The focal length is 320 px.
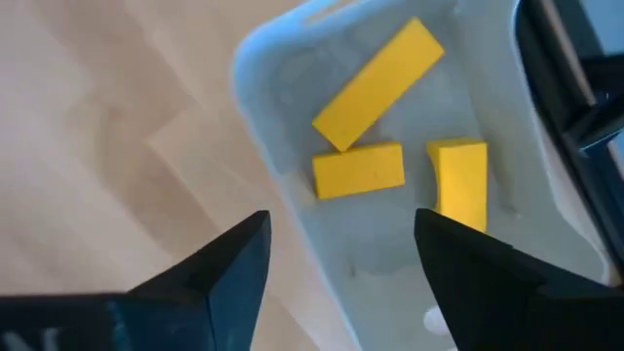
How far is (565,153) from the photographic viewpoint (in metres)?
0.212

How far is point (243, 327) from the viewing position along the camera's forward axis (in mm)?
76

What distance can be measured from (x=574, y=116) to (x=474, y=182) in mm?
79

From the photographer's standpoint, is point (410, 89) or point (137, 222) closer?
point (410, 89)

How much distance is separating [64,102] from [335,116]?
190mm

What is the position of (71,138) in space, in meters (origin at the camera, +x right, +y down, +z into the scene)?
(-0.172, -0.024, 0.225)

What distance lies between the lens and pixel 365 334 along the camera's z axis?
0.880 ft

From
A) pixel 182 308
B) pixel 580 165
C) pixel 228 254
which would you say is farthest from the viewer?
pixel 580 165

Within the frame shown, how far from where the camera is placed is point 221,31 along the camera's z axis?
209 mm

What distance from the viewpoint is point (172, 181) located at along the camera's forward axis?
23.4 cm

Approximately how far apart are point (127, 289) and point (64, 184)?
0.312 ft

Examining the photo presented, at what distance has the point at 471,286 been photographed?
0.071 metres

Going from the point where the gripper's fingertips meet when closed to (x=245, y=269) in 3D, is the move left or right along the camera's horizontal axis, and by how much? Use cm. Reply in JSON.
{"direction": "left", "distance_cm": 2.6}

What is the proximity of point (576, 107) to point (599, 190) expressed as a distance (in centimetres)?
6.3

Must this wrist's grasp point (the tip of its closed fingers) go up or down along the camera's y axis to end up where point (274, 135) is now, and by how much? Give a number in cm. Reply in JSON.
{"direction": "up", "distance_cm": 4.6}

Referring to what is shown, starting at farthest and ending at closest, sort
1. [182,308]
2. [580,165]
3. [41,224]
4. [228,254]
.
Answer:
[41,224]
[580,165]
[228,254]
[182,308]

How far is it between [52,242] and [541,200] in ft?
1.143

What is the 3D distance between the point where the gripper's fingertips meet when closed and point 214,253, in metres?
0.049

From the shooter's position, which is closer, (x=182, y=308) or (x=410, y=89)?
(x=182, y=308)

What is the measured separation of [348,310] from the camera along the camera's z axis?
0.861ft

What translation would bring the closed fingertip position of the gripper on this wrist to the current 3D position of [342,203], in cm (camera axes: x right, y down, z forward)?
(1.4, 0.4, 13.0)

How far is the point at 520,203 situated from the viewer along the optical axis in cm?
20.5

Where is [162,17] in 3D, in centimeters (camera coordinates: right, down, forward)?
(-9.8, -10.3, 20.6)

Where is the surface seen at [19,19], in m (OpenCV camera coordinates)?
(-0.190, -0.101, 0.205)

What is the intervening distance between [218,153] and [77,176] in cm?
10.8

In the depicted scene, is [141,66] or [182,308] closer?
[182,308]

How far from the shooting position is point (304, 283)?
256 mm
